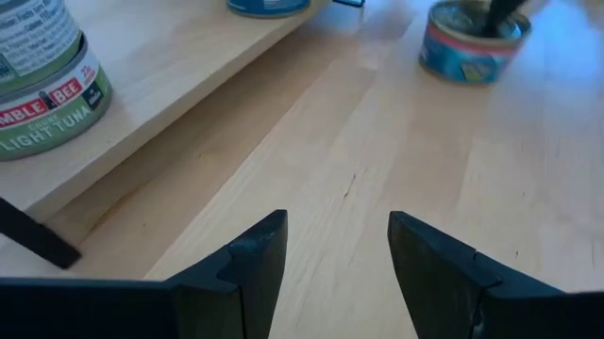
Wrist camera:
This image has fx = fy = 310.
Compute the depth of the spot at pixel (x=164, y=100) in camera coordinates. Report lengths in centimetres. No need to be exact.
That's 16 cm.
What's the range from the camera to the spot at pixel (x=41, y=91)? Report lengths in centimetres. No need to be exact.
Somewhere near 12 cm.
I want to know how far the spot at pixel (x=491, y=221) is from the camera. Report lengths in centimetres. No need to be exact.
Depth: 17 cm.
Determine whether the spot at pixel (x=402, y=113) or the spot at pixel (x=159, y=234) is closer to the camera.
The spot at pixel (x=159, y=234), I think.
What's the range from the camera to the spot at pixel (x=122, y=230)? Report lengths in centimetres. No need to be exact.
Depth: 16 cm.
